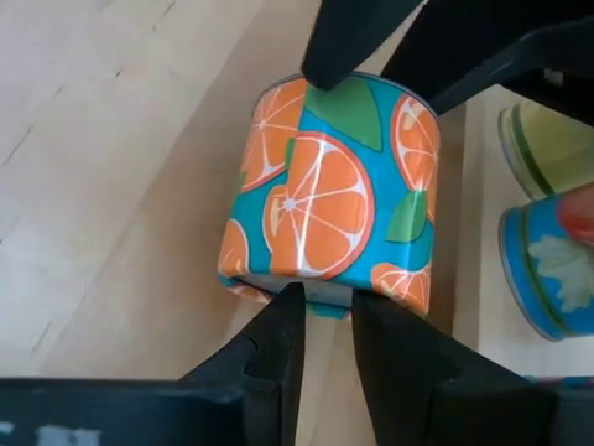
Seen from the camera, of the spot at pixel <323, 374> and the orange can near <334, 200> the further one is the spot at pixel <323, 374>.
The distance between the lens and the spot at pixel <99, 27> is 0.157 meters.
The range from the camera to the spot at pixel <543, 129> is 0.219 meters.
